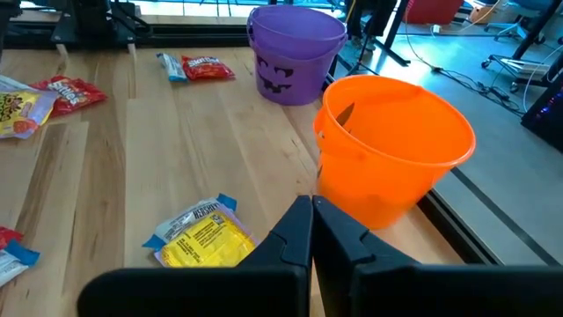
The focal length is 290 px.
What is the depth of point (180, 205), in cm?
29.9
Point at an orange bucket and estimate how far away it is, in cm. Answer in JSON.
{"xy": [396, 136], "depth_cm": 35.1}
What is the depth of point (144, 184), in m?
0.311
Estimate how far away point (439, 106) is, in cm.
30.7
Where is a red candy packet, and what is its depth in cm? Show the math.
Position in the image: (202, 67)
Edges: (183, 68), (228, 68)
Span in pixels = 228 - 183 = 45 px
Physical span: about 7.5 cm
Distance = focal length * physical span / span in pixels = 290 * 7.5 / 45 = 48.3 cm
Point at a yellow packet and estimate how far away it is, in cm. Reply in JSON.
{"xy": [214, 243], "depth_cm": 24.8}
